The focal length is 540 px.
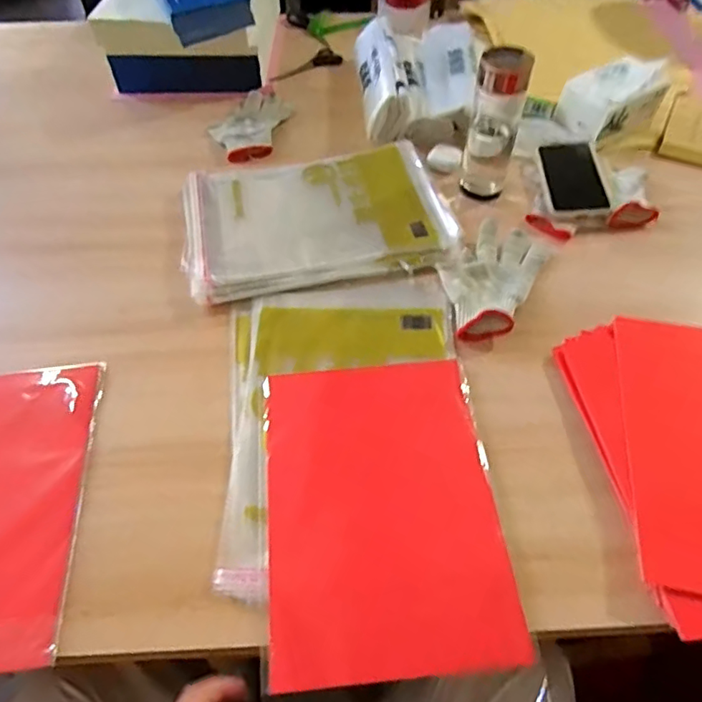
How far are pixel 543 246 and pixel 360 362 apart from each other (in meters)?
0.298

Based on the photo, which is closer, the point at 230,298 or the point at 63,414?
the point at 63,414

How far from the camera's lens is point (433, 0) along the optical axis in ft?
3.623

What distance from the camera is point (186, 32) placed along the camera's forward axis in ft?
2.721

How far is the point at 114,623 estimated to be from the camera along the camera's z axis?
0.449 m

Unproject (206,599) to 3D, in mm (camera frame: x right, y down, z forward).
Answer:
(-121, 209, 456)

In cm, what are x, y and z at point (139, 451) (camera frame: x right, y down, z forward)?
(-21.3, 10.1, 54.6)

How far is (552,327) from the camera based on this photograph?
0.632 metres

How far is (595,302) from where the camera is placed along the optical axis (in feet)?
2.172

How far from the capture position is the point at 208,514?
1.649ft

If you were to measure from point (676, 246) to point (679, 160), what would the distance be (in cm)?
20.5

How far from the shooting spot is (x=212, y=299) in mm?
648

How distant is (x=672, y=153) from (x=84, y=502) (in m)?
0.933

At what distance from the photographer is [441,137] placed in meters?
0.856

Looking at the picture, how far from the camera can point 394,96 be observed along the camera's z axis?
2.659 ft

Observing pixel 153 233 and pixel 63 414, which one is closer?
pixel 63 414

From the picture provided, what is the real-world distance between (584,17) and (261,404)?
3.444 ft

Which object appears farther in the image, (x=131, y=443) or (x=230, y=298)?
(x=230, y=298)

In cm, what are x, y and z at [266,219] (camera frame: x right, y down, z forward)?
(-11.3, -17.7, 73.1)

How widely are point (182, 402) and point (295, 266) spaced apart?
8.71 inches

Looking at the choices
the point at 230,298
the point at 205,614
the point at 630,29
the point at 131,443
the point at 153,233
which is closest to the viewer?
the point at 205,614

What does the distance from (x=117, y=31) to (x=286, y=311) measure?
0.625 meters

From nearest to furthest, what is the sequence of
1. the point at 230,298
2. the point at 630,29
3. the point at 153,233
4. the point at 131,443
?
the point at 131,443
the point at 230,298
the point at 153,233
the point at 630,29
